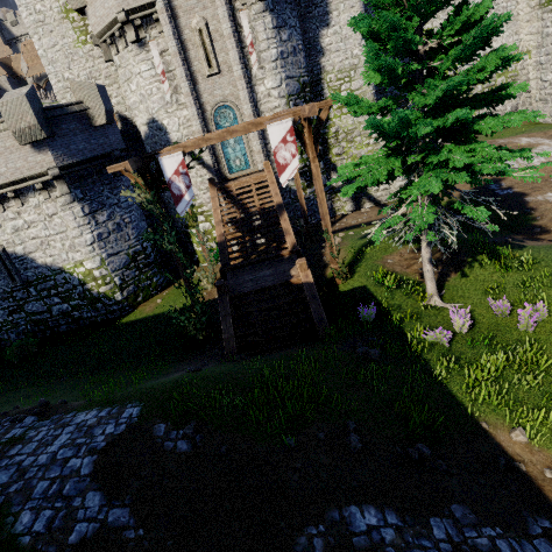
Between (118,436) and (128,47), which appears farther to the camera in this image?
(128,47)

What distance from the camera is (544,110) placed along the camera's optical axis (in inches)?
1284

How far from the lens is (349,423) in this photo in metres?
7.65

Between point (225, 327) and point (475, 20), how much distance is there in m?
10.9

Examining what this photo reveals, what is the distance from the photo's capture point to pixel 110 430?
7.67 m

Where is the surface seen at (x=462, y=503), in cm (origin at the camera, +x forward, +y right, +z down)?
(673, 321, 396)

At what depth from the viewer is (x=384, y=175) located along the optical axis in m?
11.1

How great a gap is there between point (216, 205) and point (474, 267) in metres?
11.4

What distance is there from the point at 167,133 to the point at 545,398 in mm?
20590

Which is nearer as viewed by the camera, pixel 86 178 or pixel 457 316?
pixel 457 316

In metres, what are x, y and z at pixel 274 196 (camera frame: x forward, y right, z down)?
(17.93, -0.16, -3.81)

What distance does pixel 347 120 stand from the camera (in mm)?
24889

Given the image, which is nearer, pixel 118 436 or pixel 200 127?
pixel 118 436

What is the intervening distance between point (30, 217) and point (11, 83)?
5368cm

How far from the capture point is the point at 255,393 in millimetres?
7907

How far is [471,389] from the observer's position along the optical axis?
8727 millimetres

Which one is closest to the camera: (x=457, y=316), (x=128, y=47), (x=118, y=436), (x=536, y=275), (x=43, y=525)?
(x=43, y=525)

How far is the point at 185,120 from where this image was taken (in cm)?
2089

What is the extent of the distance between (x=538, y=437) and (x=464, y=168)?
638cm

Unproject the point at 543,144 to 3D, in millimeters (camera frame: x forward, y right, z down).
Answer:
(26378, 17546, -8669)

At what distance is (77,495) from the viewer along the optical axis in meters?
6.22

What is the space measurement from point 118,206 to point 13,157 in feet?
17.1

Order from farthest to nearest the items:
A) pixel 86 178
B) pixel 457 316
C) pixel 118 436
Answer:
pixel 86 178, pixel 457 316, pixel 118 436
